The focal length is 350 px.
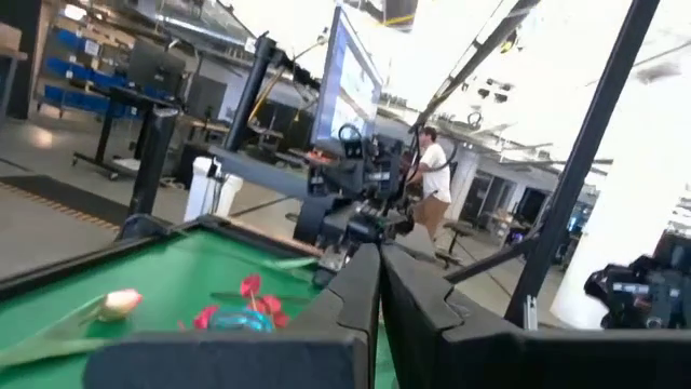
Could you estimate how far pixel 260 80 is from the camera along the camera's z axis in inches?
45.75

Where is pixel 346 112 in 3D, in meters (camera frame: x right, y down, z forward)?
(-0.009, -0.298, 1.232)

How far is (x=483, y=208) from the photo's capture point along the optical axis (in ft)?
16.935

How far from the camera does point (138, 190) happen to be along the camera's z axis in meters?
2.319

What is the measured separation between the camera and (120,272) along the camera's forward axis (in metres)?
0.502

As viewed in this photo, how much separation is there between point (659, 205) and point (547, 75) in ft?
6.563

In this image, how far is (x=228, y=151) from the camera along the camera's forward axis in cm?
111.4

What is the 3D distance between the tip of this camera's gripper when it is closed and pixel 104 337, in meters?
0.396

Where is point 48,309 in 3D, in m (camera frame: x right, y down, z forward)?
(-0.332, 0.123, 0.382)

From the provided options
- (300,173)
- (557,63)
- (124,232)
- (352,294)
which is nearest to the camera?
(352,294)

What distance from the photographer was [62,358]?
0.326 m

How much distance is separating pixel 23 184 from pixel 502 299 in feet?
15.502

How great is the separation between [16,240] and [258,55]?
78.72 inches

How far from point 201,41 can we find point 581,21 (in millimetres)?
4656

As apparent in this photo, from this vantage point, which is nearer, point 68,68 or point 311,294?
point 311,294

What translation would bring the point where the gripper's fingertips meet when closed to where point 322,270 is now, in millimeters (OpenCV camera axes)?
(-67, 139, 652)

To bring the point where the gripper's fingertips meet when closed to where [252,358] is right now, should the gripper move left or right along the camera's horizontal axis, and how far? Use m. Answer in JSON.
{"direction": "left", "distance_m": 0.020}

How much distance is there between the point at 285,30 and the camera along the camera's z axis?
4.384 meters

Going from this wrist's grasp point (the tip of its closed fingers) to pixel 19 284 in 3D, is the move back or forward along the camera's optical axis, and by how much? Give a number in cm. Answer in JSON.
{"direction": "forward", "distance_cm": 27.8}

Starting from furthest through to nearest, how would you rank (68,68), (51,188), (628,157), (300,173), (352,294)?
(68,68) → (628,157) → (51,188) → (300,173) → (352,294)

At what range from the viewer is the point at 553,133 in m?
5.175

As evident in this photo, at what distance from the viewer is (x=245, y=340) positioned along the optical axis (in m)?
0.034

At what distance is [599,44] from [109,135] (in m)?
5.533

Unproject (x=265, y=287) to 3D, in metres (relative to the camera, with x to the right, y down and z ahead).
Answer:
(-0.146, 0.157, 0.609)

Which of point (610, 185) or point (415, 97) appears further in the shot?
point (415, 97)

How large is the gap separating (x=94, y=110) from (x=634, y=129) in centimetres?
681.5

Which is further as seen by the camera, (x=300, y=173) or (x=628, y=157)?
(x=628, y=157)
